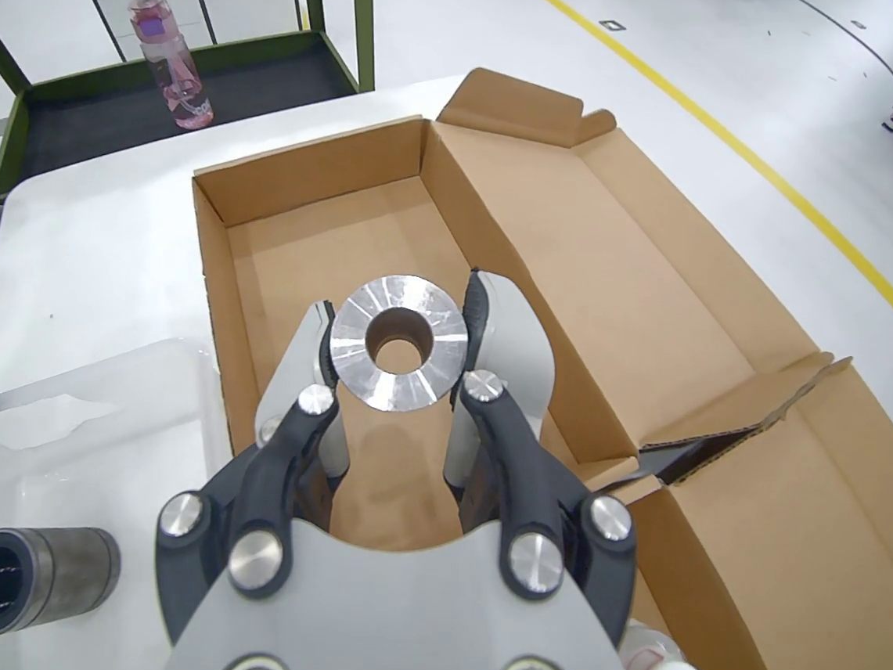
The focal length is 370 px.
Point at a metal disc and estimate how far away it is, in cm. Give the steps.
Location: (389, 308)
Opposite edges: (395, 410), (402, 275)
Span in the image = sqrt((402 - 395)**2 + (410 - 275)**2) = 135 px
True span ~ 4.1 cm
Distance = focal length * true span / span in the image = 370 * 4.1 / 135 = 11.2 cm
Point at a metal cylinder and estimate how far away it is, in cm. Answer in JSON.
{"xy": [69, 581], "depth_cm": 18.8}
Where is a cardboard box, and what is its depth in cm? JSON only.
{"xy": [782, 560], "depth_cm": 19.2}
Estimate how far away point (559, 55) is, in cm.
167.5
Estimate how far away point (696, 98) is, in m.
1.574
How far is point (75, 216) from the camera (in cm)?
36.8
